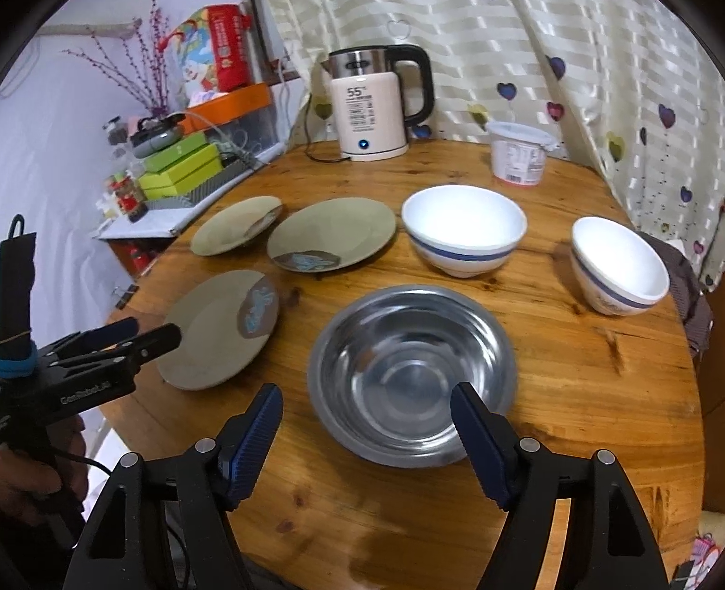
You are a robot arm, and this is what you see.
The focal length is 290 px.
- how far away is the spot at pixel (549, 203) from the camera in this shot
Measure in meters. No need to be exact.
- Approximately 0.35 m.
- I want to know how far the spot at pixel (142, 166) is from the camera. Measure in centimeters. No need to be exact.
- Maybe 63 cm.
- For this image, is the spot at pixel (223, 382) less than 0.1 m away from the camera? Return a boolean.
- False
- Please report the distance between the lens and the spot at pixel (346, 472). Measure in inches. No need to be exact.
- Its depth is about 6 in.
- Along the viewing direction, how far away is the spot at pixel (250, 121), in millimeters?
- 676 mm, roughly.
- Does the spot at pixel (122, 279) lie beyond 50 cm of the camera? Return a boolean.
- True
